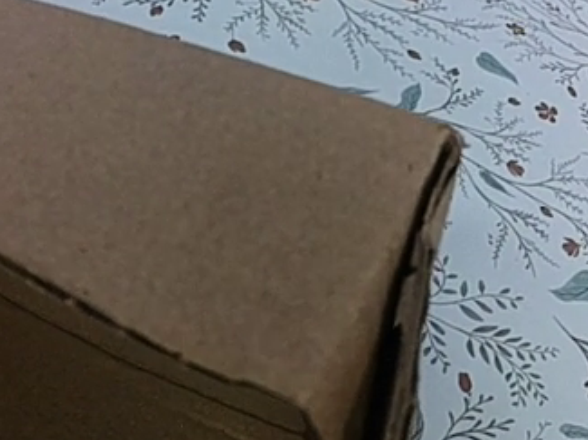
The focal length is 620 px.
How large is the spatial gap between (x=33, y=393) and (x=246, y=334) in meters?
0.13

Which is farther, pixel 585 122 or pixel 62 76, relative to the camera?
pixel 585 122

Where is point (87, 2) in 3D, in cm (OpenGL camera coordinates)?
(-12.8, 13.0, -34.8)

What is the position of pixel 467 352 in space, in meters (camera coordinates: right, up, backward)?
(0.078, -0.061, -0.268)

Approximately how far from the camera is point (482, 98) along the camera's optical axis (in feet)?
1.18

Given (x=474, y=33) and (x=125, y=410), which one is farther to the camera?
(x=474, y=33)

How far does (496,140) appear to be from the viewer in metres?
0.34

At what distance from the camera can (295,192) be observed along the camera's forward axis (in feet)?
0.22

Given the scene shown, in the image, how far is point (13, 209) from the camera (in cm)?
6.4

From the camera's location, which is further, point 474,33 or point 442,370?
point 474,33

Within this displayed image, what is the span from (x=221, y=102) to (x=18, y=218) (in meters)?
0.03

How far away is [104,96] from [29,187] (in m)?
0.02

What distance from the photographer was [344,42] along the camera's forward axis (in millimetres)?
366

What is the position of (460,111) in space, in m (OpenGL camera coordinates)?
(0.098, 0.063, -0.350)

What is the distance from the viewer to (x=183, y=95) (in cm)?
7.8

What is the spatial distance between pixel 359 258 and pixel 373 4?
0.36 m

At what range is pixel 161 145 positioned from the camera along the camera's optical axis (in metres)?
0.07

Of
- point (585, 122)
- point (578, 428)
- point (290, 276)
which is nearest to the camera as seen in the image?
point (290, 276)

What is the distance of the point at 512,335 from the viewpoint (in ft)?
0.90

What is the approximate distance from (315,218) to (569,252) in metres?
0.28

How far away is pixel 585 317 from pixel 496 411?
7.6 centimetres

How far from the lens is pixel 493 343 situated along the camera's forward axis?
0.892 feet

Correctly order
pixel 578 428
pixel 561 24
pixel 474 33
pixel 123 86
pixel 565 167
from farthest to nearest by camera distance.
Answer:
pixel 561 24 → pixel 474 33 → pixel 565 167 → pixel 578 428 → pixel 123 86
